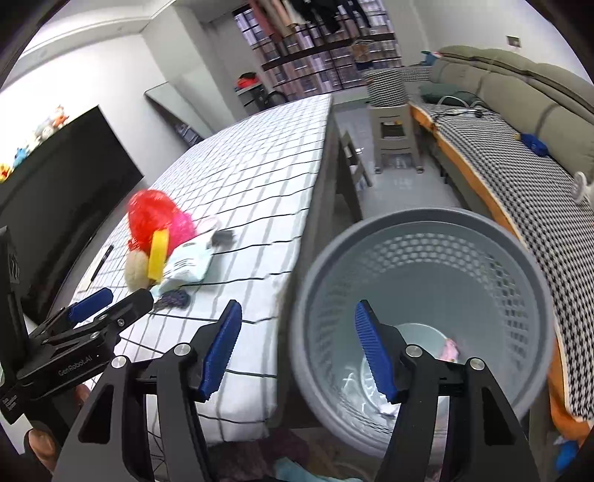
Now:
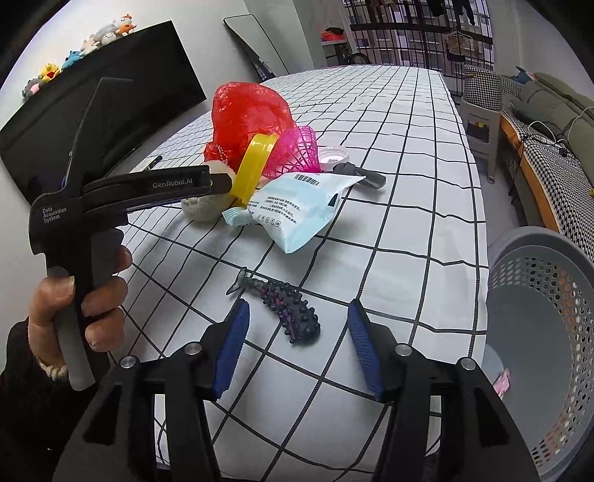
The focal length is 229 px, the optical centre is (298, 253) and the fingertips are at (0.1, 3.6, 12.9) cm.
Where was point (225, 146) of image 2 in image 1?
[139, 240]
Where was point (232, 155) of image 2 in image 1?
[145, 246]
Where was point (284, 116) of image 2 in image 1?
[173, 212]
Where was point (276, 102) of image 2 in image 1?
[167, 204]
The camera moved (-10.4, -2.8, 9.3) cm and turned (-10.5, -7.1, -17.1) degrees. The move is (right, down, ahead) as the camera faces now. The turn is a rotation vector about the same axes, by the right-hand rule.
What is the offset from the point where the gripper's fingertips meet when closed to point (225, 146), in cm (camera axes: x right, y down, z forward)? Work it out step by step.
Match in image 1: (139, 240)
Lens distortion: too large to triangulate
Estimated depth ≈ 20.8 cm
Right of the camera ≈ -7.5 cm
Down from the camera ≈ -11.0 cm
From the fingertips = (right, down, depth) − fingertips = (-7.5, -11.0, 20.8) − (0.1, 3.6, 12.9) = (-7.6, -14.6, 7.9) cm
Between the fingers? no
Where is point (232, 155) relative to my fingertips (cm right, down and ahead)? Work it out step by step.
Match in image 1: (145, 246)
Lens distortion: too large to triangulate
Estimated depth ≈ 21.1 cm
Right of the camera ≈ -6.6 cm
Down from the camera ≈ -9.9 cm
From the fingertips = (right, down, depth) − fingertips = (-6.6, -9.9, 21.1) − (0.1, 3.6, 12.9) = (-6.7, -13.5, 8.2) cm
Between the fingers? no
